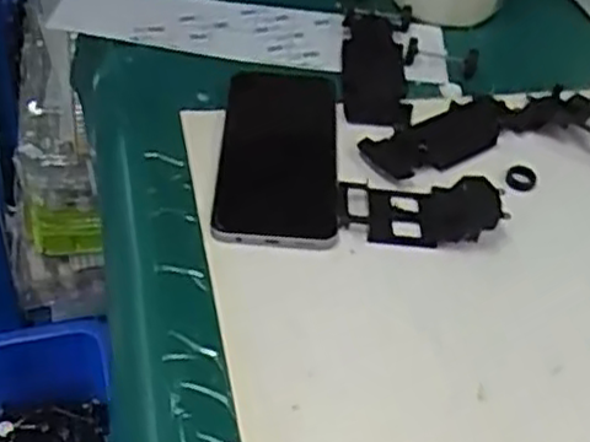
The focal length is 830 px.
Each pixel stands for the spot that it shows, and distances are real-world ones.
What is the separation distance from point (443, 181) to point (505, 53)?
165 mm

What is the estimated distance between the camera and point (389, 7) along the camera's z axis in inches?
26.10

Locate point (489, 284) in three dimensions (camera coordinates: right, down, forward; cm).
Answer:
(11.1, 3.6, 47.4)

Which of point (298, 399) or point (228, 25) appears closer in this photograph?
point (298, 399)

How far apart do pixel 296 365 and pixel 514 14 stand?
0.401 metres

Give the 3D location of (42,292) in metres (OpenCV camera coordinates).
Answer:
(-0.302, 0.086, 0.991)

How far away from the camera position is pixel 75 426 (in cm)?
102.7

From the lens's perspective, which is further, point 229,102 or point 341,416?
point 229,102

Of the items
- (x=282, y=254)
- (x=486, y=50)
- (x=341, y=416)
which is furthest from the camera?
(x=486, y=50)

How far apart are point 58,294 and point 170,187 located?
53.6cm

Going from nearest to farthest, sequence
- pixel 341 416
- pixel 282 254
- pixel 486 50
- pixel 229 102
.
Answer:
pixel 341 416, pixel 282 254, pixel 229 102, pixel 486 50

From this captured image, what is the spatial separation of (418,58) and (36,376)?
2.072 feet

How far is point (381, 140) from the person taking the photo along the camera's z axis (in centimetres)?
55.3

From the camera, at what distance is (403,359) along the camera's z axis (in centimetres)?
43.2

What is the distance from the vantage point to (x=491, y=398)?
41.9 centimetres

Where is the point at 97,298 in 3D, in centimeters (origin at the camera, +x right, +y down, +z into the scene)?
(-23.7, 9.4, 99.5)

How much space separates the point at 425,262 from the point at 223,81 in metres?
0.203

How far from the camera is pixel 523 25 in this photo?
2.218 ft

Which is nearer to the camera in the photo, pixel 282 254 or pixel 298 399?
pixel 298 399

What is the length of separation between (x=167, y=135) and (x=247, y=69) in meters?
0.085

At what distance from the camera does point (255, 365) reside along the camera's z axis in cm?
41.3

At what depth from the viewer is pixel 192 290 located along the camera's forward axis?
17.71 inches

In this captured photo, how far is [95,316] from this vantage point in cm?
100.9
